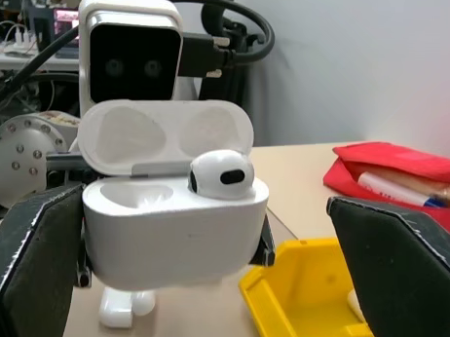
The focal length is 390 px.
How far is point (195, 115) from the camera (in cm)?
12.3
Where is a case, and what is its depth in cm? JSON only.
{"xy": [155, 236], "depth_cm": 10.0}
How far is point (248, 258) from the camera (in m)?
0.115
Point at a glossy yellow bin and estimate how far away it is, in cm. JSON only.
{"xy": [295, 299], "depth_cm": 35.6}
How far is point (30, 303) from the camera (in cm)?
6.2
